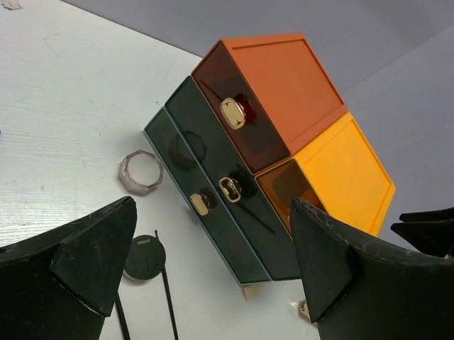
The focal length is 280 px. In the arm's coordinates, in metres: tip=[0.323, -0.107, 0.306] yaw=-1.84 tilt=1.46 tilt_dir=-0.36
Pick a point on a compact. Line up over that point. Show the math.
Compact: at (145, 261)
Where the gripper would land: (74, 280)
Gap right in the image ≈ 0.079 m
Gap up in the image ≈ 0.030 m
Image right, in the arm's axes = (cos(yaw), sin(yaw)) = (cos(-1.84), sin(-1.84)) = (-0.266, -0.964)
Image up, in the arm's axes = (-sin(yaw), cos(yaw)) = (0.964, -0.266)
Move = gap right × image right + gap up × image up = 0.079 × (-0.266, -0.964) + 0.030 × (0.964, -0.266) = (0.008, -0.084) m
Goal = tip + move = (0.323, -0.107) + (0.008, -0.084) = (0.331, -0.191) m
Length of the move = √(0.008² + (-0.084)²) = 0.084 m
Already lined up (within 0.02 m)? 0.084 ≥ 0.02, so no
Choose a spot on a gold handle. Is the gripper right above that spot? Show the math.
Gold handle: at (229, 185)
Where the gripper would land: (74, 280)
Gap right in the image ≈ 0.145 m
Gap up in the image ≈ 0.128 m
Image right, in the arm's axes = (cos(yaw), sin(yaw)) = (cos(-1.84), sin(-1.84)) = (-0.266, -0.964)
Image up, in the arm's axes = (-sin(yaw), cos(yaw)) = (0.964, -0.266)
Move = gap right × image right + gap up × image up = 0.145 × (-0.266, -0.964) + 0.128 × (0.964, -0.266) = (0.085, -0.174) m
Goal = tip + move = (0.323, -0.107) + (0.085, -0.174) = (0.408, -0.281) m
Length of the move = √(0.085² + (-0.174)²) = 0.194 m
Lined up (within 0.02 m)? 0.194 ≥ 0.02, so no
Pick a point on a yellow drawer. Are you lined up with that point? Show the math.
Yellow drawer: at (336, 173)
Where the gripper would land: (74, 280)
Gap right in the image ≈ 0.245 m
Gap up in the image ≈ 0.134 m
Image right, in the arm's axes = (cos(yaw), sin(yaw)) = (cos(-1.84), sin(-1.84)) = (-0.266, -0.964)
Image up, in the arm's axes = (-sin(yaw), cos(yaw)) = (0.964, -0.266)
Move = gap right × image right + gap up × image up = 0.245 × (-0.266, -0.964) + 0.134 × (0.964, -0.266) = (0.064, -0.272) m
Goal = tip + move = (0.323, -0.107) + (0.064, -0.272) = (0.387, -0.379) m
Length of the move = √(0.064² + (-0.272)²) = 0.279 m
Lined up (within 0.02 m)? 0.279 ≥ 0.02, so no
